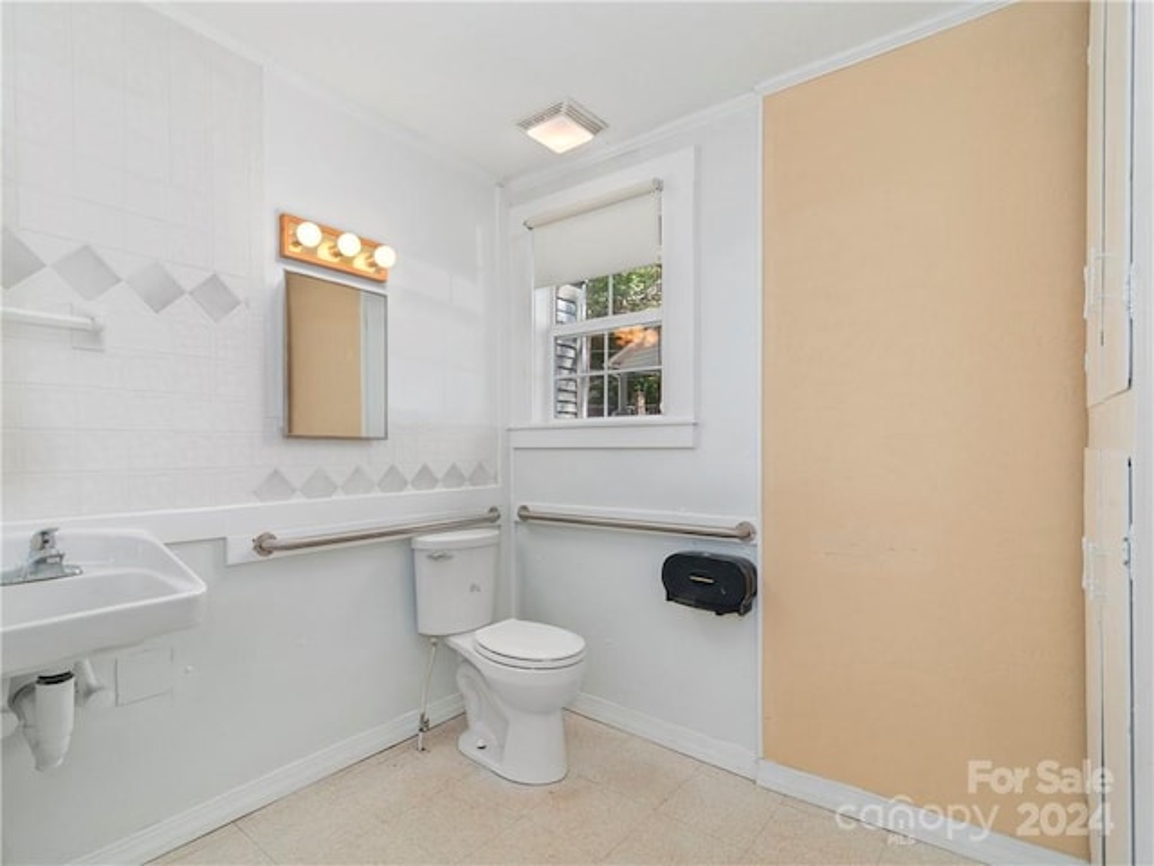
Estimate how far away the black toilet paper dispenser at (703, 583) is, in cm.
202.3
